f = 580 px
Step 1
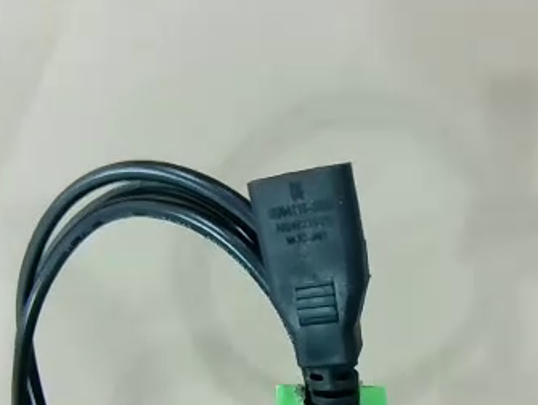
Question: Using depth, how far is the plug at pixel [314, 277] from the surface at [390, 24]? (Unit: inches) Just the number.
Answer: 7.5

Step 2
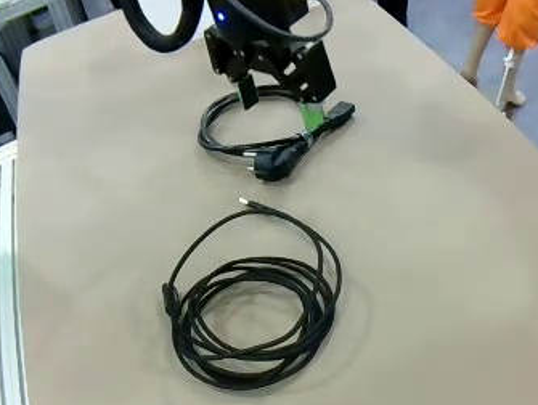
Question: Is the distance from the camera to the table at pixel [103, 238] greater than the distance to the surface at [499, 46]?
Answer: No

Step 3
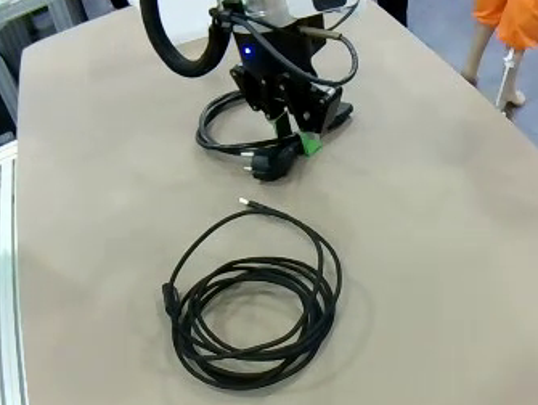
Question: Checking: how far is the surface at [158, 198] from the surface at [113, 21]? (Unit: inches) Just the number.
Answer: 21.0

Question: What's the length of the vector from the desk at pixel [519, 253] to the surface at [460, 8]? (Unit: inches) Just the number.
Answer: 98.5

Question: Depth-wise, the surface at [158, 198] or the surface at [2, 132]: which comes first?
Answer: surface at [158, 198]

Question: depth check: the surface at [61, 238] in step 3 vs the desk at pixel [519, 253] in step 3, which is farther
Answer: surface at [61, 238] in step 3

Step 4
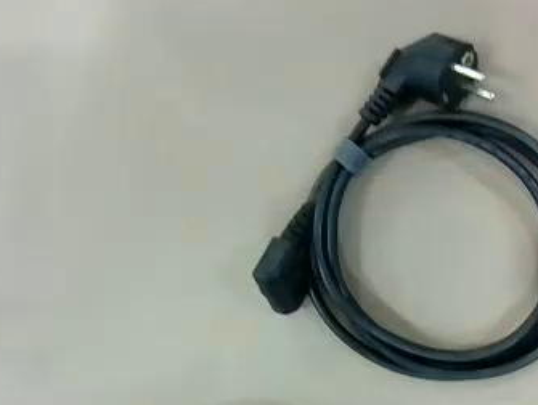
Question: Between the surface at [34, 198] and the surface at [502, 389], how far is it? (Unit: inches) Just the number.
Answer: 12.9

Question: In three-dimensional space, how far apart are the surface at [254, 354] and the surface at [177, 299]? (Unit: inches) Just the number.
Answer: 2.3

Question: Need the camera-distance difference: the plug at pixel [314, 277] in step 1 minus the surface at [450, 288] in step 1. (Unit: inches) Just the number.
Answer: -5.2

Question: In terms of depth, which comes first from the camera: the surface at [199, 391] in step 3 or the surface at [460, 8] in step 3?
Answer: surface at [199, 391] in step 3

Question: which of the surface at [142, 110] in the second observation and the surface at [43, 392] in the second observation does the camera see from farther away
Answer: surface at [142, 110] in the second observation

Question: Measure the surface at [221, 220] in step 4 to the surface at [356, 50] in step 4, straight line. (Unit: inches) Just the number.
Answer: 4.9

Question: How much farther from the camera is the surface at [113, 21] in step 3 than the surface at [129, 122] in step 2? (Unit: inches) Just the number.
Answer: 10.1

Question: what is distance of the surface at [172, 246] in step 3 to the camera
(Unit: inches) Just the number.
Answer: 23.5

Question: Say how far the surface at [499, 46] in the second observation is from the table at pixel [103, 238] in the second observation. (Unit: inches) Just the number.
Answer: 89.5

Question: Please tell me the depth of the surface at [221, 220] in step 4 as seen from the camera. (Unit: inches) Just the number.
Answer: 13.4

